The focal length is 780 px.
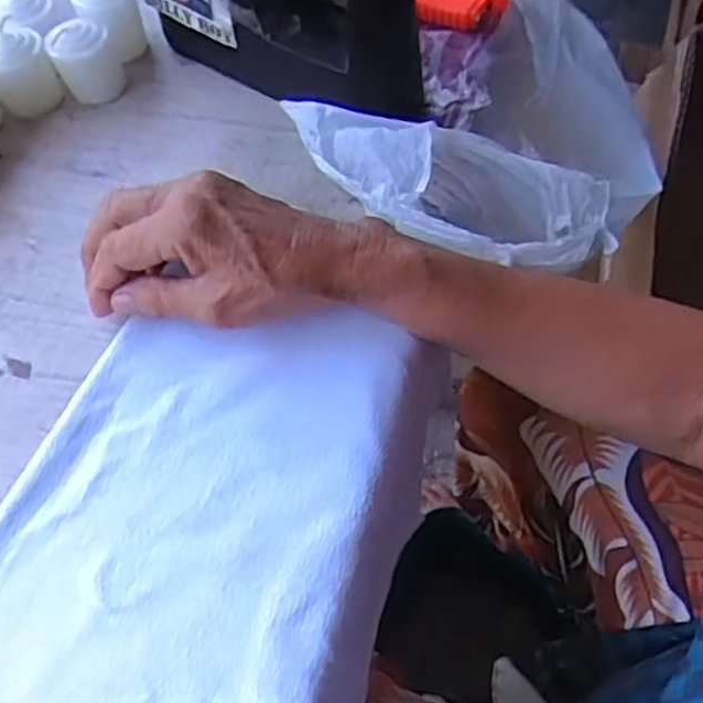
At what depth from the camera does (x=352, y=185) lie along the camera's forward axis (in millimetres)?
427

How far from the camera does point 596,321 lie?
372 millimetres

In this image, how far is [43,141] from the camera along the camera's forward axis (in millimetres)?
487

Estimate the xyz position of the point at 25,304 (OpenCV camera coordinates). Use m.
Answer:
(-0.169, -0.025, 0.414)

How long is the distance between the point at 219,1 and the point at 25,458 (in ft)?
0.90

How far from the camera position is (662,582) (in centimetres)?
45.9

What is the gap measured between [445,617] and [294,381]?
1.668ft

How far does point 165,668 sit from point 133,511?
0.220ft

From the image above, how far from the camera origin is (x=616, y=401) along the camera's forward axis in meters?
0.38

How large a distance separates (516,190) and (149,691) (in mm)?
321

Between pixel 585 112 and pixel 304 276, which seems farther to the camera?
pixel 585 112

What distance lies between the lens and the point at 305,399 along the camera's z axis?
0.37 m

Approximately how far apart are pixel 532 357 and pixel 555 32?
254 millimetres

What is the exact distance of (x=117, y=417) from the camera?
1.208 ft

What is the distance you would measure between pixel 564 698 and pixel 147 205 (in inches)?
16.56

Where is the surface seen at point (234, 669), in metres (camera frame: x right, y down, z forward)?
(-0.045, 0.123, 0.310)

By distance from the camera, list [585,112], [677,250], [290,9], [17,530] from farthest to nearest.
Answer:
1. [677,250]
2. [585,112]
3. [290,9]
4. [17,530]

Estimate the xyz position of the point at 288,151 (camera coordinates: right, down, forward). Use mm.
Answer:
(-37, -118, 457)

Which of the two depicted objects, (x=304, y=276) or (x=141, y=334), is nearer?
(x=304, y=276)

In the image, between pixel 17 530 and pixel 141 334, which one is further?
pixel 141 334

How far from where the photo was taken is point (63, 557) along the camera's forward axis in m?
0.34

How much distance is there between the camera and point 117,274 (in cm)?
36.5

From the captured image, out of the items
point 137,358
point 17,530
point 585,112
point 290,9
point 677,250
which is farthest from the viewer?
point 677,250
